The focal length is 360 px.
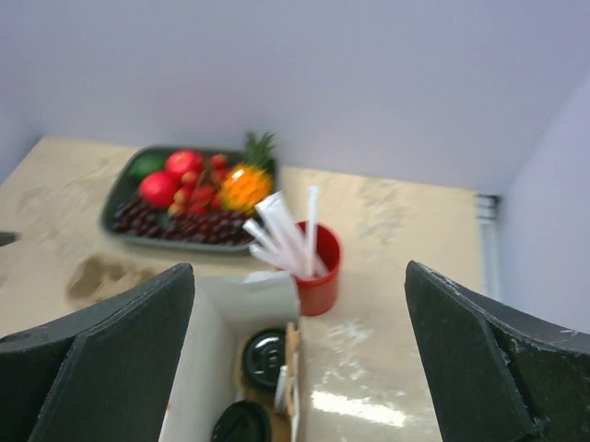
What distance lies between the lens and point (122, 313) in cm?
9.1

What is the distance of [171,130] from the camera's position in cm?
84.1

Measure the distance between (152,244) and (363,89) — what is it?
48.3 cm

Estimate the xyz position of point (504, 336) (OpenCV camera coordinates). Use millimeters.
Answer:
(43, 23, 76)

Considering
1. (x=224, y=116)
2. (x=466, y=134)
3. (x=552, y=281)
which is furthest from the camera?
(x=224, y=116)

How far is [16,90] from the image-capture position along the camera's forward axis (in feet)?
2.764

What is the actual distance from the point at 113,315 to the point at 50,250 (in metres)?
0.834

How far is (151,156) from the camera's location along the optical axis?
0.805m

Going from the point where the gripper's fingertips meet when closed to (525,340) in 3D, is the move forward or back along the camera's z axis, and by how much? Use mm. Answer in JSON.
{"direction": "back", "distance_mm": 79}

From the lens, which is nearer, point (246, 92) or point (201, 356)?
point (201, 356)

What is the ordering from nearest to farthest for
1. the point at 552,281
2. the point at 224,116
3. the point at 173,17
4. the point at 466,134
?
the point at 552,281
the point at 173,17
the point at 466,134
the point at 224,116

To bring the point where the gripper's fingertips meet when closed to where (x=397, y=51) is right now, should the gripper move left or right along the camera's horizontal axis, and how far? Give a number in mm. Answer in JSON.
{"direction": "right", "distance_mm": 154}

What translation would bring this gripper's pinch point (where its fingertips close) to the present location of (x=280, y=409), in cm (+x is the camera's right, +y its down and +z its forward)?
(-2.7, 22.4, 32.7)

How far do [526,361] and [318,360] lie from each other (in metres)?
0.578

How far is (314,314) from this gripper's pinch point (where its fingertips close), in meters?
0.517

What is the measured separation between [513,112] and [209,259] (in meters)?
0.619

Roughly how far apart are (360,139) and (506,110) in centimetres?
26.4

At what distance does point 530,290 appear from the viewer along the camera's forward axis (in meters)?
0.600

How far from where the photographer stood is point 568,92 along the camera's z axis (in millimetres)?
566

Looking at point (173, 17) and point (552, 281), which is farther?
point (173, 17)

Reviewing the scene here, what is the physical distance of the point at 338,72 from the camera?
62.9cm

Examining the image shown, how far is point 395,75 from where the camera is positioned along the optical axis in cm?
61.1

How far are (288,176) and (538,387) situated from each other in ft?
2.574

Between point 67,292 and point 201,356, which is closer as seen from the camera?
point 201,356

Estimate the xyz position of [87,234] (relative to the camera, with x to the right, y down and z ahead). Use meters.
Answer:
(-0.466, 0.017, 0.779)

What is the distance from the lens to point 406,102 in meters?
0.648

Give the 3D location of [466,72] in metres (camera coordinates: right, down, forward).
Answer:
(0.265, -0.248, 0.578)
